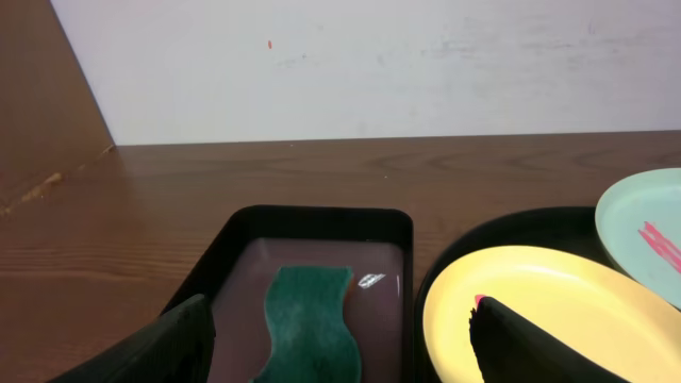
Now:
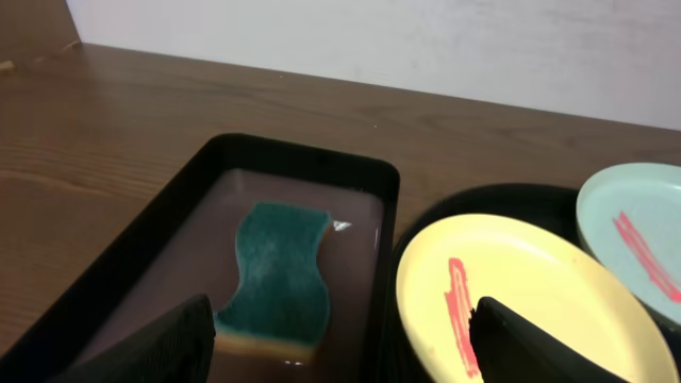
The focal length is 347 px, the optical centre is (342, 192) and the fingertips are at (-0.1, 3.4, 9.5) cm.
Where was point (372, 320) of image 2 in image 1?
[406, 369]
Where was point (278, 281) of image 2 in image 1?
[308, 341]
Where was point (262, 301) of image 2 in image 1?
[294, 364]
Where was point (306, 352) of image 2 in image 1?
out of view
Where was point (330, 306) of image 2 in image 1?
[361, 361]
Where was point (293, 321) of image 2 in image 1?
[325, 380]
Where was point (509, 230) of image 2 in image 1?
[530, 258]
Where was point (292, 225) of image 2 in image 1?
[315, 284]
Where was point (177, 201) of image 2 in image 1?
[208, 277]
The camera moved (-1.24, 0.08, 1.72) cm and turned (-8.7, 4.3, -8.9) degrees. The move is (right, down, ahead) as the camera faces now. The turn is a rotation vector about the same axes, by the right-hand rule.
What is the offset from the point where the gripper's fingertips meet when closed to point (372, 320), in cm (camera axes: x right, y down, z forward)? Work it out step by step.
In image 1: (406, 369)
Lens distortion: small
Corrected for the turn = (406, 369) rotated by (8.7, -4.3, 8.9) degrees = (354, 311)
Disparity in x = 354 - 372 = -18 px
Pixels from centre = 354 - 342 = 12 px
Depth = (focal length * move right - pixels from centre * move ahead) / disparity = (347 * (-1.24) - 12 * 1.72) / (-18) = (-430.28 - 20.64) / (-18) = -450.92 / (-18) = 25.1 cm
Right of the camera = (x - centre x) * depth / focal length = (372 - 342) * 25.1 / 347 = 2.2 cm
Down from the camera = (y - centre y) * depth / focal length = (320 - 192) * 25.1 / 347 = 9.3 cm
Offset = (right, down, depth) - fingertips = (2.2, 9.3, 25.1) - (-0.1, 3.4, 9.5) = (2.3, 5.9, 15.6) cm
Would closing now pinch that exact spot? no
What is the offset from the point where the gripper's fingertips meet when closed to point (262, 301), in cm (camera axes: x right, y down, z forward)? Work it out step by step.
In image 1: (294, 364)
Lens distortion: small
Corrected for the turn = (294, 364) rotated by (8.7, -4.3, 8.9) degrees = (250, 294)
Disparity in x = 250 - 262 = -12 px
Pixels from centre = 250 - 342 = -92 px
Depth = (focal length * move right - pixels from centre * move ahead) / disparity = (347 * (-1.24) - (-92) * 1.72) / (-12) = (-430.28 - (-158.24)) / (-12) = -272.04 / (-12) = 22.7 cm
Right of the camera = (x - centre x) * depth / focal length = (262 - 342) * 22.7 / 347 = -5.2 cm
Down from the camera = (y - centre y) * depth / focal length = (301 - 192) * 22.7 / 347 = 7.1 cm
Offset = (right, down, depth) - fingertips = (-5.2, 7.1, 22.7) - (-0.1, 3.4, 9.5) = (-5.1, 3.7, 13.2) cm
Would closing now pinch that exact spot? no
